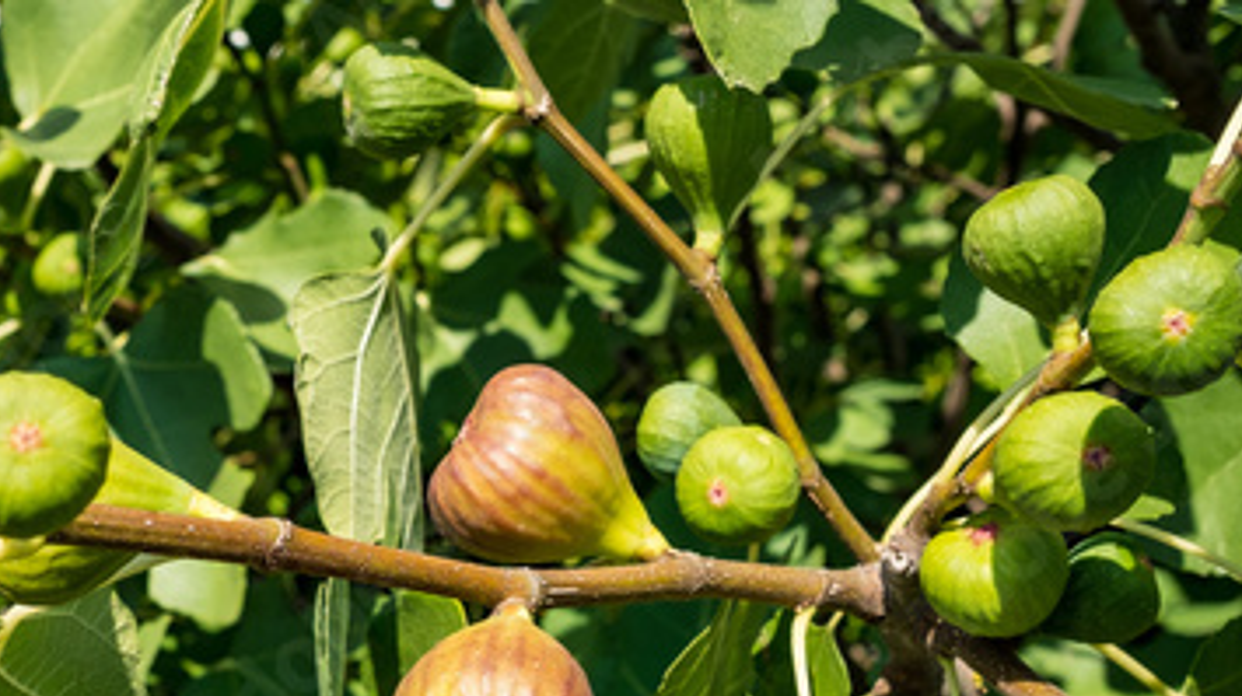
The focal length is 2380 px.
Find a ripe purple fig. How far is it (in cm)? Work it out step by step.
Location: (540, 477)
Edge pixels: (463, 428), (662, 554)
Size in pixels = sqrt((662 - 463)^2 + (554 - 428)^2) = 236 px
True size ≈ 5.1 cm
Depth = focal length * true size / size in pixels = 2380 * 5.1 / 236 = 51.4 cm
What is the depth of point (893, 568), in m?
0.542
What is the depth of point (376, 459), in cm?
59.3
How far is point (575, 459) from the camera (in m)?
0.514
